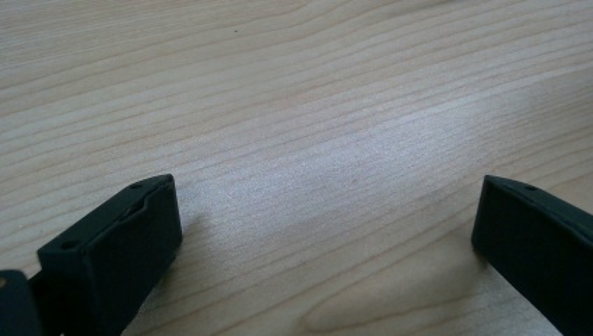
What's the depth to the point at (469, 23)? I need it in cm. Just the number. 14.3
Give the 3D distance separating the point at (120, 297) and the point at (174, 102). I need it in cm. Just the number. 8.0
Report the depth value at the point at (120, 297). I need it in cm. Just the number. 6.2
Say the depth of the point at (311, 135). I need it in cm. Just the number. 11.5
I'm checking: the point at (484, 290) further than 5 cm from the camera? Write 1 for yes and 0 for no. 1
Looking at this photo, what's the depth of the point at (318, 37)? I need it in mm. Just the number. 138
